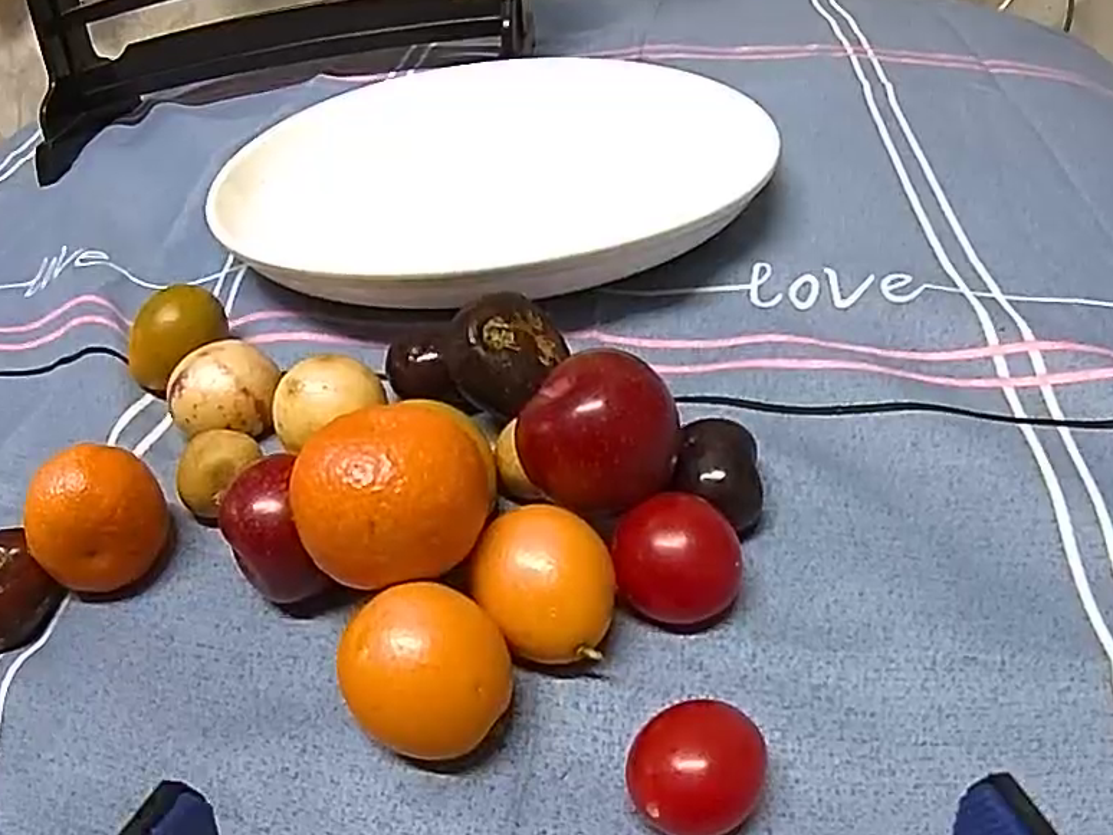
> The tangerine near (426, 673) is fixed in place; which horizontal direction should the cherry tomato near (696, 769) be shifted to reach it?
left
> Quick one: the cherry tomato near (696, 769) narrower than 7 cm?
yes
